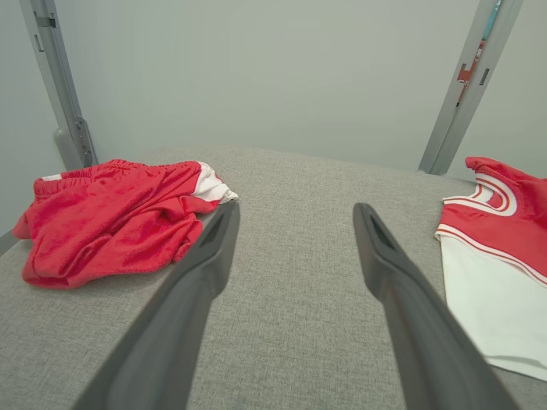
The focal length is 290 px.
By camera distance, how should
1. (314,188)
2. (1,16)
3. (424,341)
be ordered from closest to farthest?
(424,341) → (314,188) → (1,16)

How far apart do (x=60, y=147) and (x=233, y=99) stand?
1.514 feet

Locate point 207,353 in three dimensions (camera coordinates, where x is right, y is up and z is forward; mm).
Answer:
(-42, -95, 186)

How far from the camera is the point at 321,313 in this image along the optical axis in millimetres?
210

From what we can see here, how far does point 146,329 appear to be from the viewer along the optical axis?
0.06m

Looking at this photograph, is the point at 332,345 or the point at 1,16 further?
the point at 1,16

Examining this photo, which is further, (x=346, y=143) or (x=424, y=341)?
(x=346, y=143)

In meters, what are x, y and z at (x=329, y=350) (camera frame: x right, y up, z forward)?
(0.037, -0.097, 0.189)

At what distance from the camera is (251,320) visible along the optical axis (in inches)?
8.05

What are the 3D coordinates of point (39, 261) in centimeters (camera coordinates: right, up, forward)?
(-16.5, -4.0, 20.2)

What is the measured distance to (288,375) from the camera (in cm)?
17.7

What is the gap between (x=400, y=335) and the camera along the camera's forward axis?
0.219 feet

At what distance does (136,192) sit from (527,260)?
36.5cm

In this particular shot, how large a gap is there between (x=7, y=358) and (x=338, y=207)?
0.29 metres

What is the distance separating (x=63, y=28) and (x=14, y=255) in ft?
2.35

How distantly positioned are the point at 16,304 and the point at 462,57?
0.78 meters

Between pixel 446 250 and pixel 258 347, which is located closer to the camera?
pixel 258 347

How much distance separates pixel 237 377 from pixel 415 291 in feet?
0.48

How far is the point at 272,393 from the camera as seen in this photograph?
170mm

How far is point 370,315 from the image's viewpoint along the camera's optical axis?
0.688 feet

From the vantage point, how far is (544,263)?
255 millimetres

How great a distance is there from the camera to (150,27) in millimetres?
654

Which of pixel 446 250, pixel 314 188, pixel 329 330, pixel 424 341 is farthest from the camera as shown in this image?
pixel 314 188
